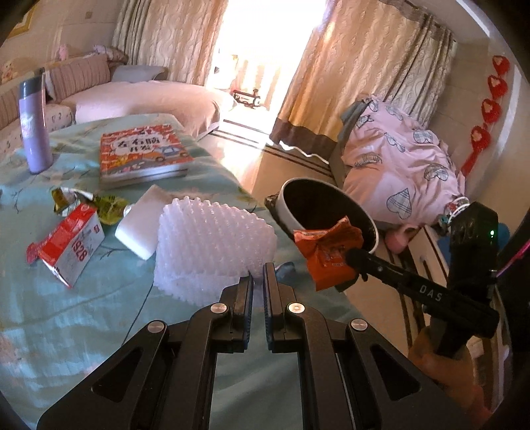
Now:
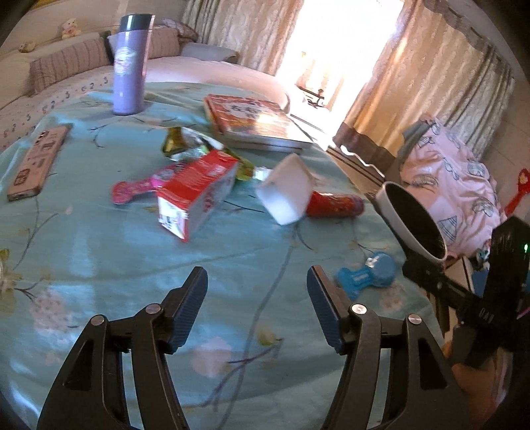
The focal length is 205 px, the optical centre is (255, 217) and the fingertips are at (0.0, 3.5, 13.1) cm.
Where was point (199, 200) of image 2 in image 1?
[65, 255]
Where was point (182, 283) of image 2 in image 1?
[70, 322]
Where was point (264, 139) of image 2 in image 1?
[139, 173]
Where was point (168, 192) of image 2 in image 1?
[43, 254]
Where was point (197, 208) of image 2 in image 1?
[68, 261]
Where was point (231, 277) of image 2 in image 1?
[102, 314]
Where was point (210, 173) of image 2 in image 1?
[73, 229]
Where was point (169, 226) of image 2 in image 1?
[58, 277]
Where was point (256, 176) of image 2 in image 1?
[127, 214]
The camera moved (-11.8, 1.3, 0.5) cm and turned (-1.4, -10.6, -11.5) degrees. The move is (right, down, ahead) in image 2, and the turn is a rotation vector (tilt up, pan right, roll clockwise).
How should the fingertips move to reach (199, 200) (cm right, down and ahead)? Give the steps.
Match in image 1: (65, 255)
Lens distortion: too large to triangulate
Depth ≈ 15.9 cm
Right of the camera ≈ -4.5 cm
Down from the camera ≈ -1.4 cm
Offset = (right, down, depth) - fingertips = (-4.5, -1.4, 15.9) - (0.0, 3.5, 13.1) = (-4.5, -4.9, 2.8) cm
Between the fingers? no
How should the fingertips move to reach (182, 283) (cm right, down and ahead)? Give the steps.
Match in image 1: (70, 322)
Lens distortion: too large to triangulate
Depth ≈ 14.9 cm
Right of the camera ≈ -5.8 cm
Down from the camera ≈ 5.2 cm
Offset = (right, down, depth) - fingertips = (-5.8, 5.2, 14.9) - (0.0, 3.5, 13.1) = (-5.8, 1.7, 1.8) cm
Between the fingers? no
